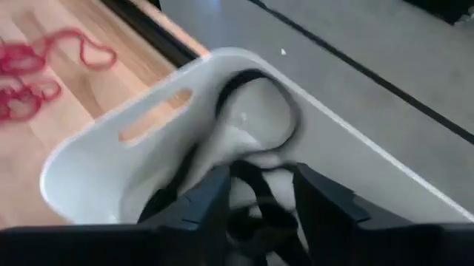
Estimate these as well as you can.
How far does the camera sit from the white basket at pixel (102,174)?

Roughly 14.1 cm

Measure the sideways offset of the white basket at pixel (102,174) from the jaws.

Left by 9.3 cm

